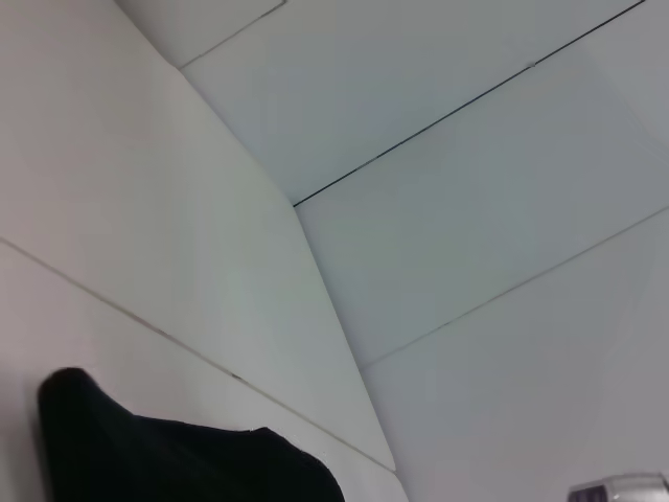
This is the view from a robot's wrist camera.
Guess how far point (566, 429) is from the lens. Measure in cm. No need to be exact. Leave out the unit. 88
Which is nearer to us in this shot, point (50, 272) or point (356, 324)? point (50, 272)
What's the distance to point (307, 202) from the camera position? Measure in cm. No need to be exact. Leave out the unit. 125
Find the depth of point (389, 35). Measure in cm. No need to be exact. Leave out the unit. 103
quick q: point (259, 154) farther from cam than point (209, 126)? Yes.
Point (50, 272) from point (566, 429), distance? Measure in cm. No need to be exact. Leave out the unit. 73
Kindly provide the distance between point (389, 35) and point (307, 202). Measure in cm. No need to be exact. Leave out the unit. 36
